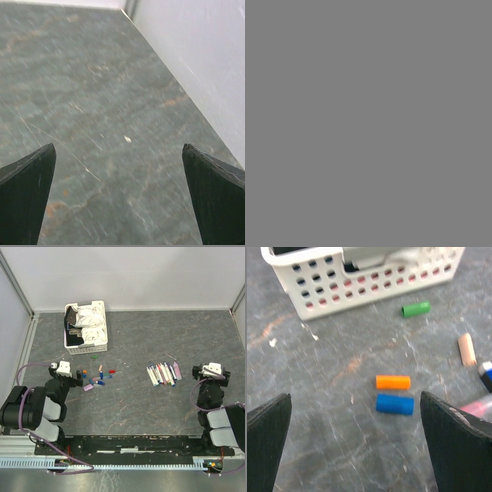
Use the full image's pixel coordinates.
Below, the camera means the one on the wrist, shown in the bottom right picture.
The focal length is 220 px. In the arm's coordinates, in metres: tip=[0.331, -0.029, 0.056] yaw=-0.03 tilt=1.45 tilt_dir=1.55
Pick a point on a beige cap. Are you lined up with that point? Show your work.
Beige cap: at (466, 349)
Going straight down, the gripper lands at: (361, 421)
Gap right in the picture: about 0.103 m
Gap up in the picture: about 0.064 m
Picture right, in the arm's axes = (cos(yaw), sin(yaw)) = (cos(-0.03), sin(-0.03)) = (1.000, -0.030)
Picture up, in the arm's axes = (-sin(yaw), cos(yaw)) = (0.030, 1.000)
Move = gap right * picture right + gap up * picture up = 0.103 * (1.000, -0.030) + 0.064 * (0.030, 1.000) = (0.105, 0.061) m
Goal = tip + move = (0.331, -0.029) + (0.105, 0.061) = (0.436, 0.032) m
Length of the move = sqrt(0.105^2 + 0.061^2) = 0.121 m
Lined up (within 0.02 m)? 0.121 >= 0.02, so no
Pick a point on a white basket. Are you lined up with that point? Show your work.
White basket: at (318, 295)
Going straight down, the gripper lands at: (361, 421)
Gap right in the picture: about -0.039 m
Gap up in the picture: about 0.121 m
Picture right, in the arm's axes = (cos(yaw), sin(yaw)) = (cos(-0.03), sin(-0.03)) = (1.000, -0.030)
Picture up, in the arm's axes = (-sin(yaw), cos(yaw)) = (0.030, 1.000)
Move = gap right * picture right + gap up * picture up = -0.039 * (1.000, -0.030) + 0.121 * (0.030, 1.000) = (-0.035, 0.122) m
Goal = tip + move = (0.331, -0.029) + (-0.035, 0.122) = (0.296, 0.093) m
Length of the move = sqrt((-0.035)^2 + 0.122^2) = 0.127 m
Lined up (within 0.02 m)? 0.127 >= 0.02, so no
